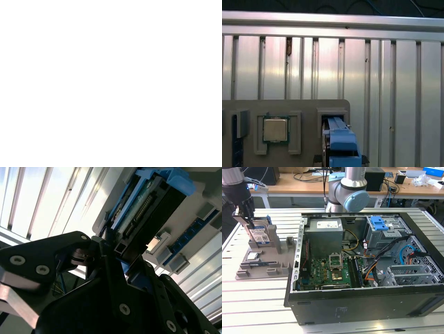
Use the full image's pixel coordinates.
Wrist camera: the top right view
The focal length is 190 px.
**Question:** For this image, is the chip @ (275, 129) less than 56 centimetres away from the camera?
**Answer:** yes

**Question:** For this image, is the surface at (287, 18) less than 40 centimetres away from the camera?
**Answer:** yes

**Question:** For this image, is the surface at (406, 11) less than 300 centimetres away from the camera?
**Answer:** yes

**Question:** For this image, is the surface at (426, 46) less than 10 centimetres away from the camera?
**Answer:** no

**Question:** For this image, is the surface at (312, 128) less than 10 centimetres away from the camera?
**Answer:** no

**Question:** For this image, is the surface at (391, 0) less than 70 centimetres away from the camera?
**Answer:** no

